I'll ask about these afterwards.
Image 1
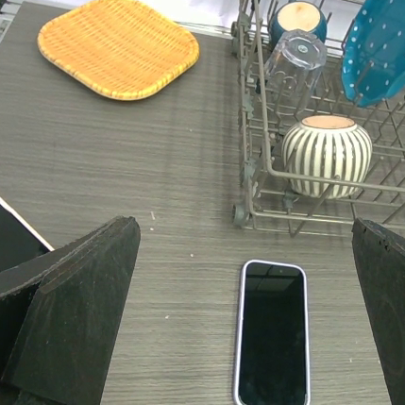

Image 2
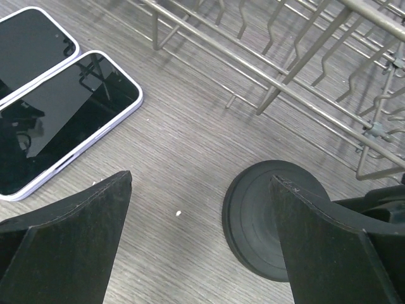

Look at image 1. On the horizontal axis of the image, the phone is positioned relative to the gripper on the right.
